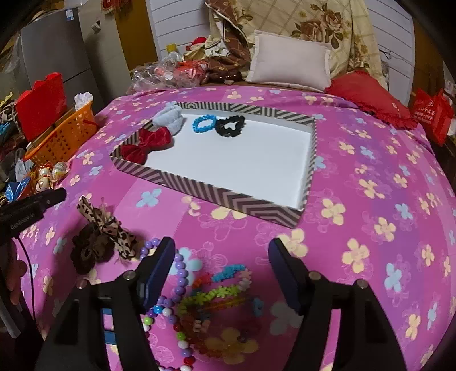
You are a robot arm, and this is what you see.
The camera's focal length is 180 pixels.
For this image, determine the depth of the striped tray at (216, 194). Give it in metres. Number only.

0.196

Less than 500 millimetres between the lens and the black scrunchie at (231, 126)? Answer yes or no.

yes

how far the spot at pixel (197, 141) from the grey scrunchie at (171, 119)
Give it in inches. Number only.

3.1

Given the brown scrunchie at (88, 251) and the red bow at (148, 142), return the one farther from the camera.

red bow

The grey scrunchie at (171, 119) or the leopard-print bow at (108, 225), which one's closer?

leopard-print bow

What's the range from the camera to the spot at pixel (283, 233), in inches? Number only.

7.1

